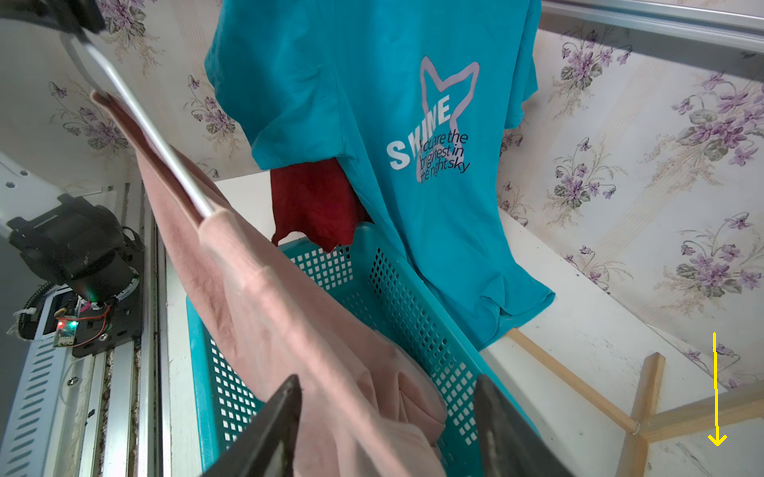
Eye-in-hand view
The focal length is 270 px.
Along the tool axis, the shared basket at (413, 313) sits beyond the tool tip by 222 mm.
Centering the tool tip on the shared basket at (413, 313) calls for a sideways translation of 37 mm right.
